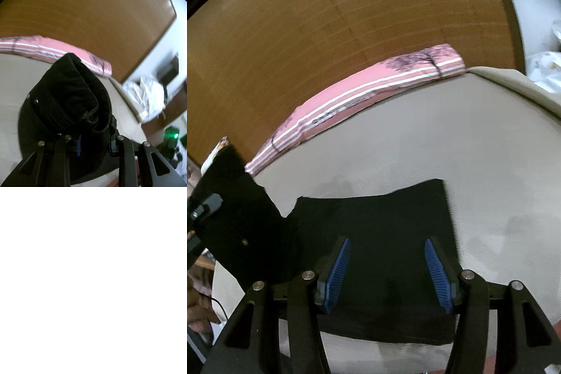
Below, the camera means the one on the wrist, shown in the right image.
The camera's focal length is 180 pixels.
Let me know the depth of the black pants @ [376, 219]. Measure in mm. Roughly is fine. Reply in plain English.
Depth: 244 mm.

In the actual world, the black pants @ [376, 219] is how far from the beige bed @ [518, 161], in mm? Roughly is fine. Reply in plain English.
Straight line: 232 mm.

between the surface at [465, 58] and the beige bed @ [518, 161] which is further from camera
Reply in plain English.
The surface at [465, 58] lies farther out.

